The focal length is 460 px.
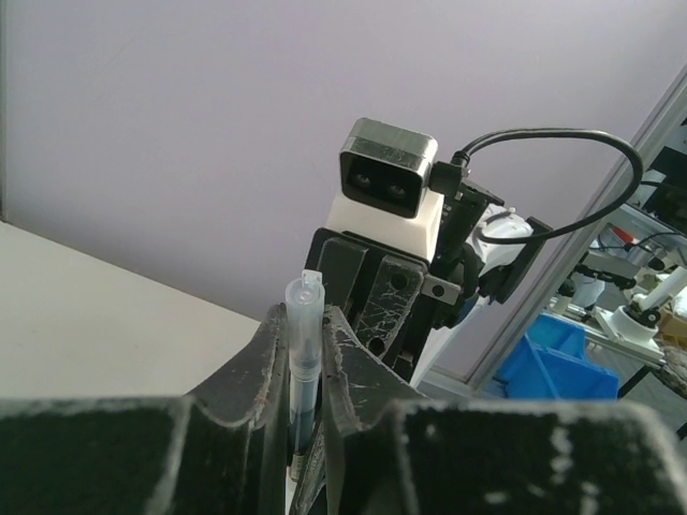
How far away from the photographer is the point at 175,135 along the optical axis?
786 millimetres

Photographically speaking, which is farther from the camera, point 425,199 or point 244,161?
point 244,161

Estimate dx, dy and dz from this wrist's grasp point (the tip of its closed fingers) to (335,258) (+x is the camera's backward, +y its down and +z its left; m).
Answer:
(-0.082, -0.018, -0.008)

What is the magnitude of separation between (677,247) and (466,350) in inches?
17.52

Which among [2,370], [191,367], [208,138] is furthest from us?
[208,138]

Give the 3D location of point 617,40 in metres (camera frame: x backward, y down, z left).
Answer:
(-0.656, -0.298, -0.374)

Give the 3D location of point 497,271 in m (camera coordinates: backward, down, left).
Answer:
(-0.557, 0.017, -0.180)

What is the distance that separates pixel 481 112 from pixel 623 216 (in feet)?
1.356

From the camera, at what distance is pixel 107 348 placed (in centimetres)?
68.1

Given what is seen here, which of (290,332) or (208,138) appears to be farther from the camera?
(208,138)

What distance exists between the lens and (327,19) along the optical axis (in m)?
0.682

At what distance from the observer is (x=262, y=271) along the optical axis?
888 millimetres

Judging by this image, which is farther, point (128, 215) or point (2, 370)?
point (128, 215)

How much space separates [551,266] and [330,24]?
52.9 centimetres

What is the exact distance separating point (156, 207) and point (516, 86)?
64.8cm

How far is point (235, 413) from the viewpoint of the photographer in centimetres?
6.6

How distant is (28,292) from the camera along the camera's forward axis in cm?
71.2

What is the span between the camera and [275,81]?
73.0cm

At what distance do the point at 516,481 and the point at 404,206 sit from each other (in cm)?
20.6

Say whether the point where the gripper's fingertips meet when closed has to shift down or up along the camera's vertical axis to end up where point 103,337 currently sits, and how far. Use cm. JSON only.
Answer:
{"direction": "down", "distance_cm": 10.7}

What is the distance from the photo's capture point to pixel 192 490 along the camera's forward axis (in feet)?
0.098

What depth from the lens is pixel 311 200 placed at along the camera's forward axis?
81.4 centimetres

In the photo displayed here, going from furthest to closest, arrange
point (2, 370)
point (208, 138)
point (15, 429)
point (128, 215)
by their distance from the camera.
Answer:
point (128, 215)
point (208, 138)
point (2, 370)
point (15, 429)

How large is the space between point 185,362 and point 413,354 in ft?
1.831

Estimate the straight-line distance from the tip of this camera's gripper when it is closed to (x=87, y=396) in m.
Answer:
0.589

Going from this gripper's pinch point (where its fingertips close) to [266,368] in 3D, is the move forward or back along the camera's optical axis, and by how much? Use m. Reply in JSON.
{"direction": "back", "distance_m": 0.058}

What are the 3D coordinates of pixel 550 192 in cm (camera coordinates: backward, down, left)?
(-76.5, -10.5, -33.1)
